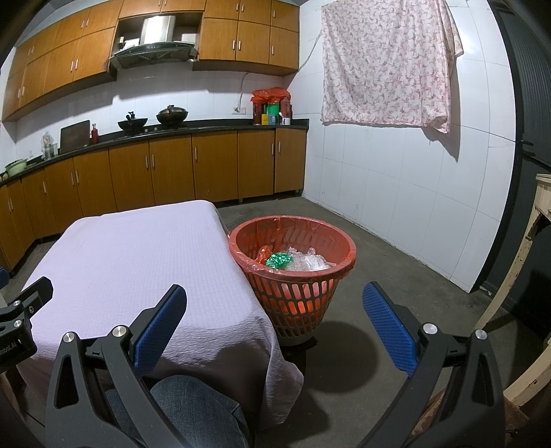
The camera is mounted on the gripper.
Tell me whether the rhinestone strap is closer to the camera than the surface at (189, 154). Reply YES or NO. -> I can't find the rhinestone strap in this picture.
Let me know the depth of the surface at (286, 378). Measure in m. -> In this image, the depth of the surface at (286, 378) is roughly 0.28 m.
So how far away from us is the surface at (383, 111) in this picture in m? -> The surface at (383, 111) sits 1.21 m from the camera.
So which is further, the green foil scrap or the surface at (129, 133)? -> Between the green foil scrap and the surface at (129, 133), the greater distance from the camera belongs to the surface at (129, 133).
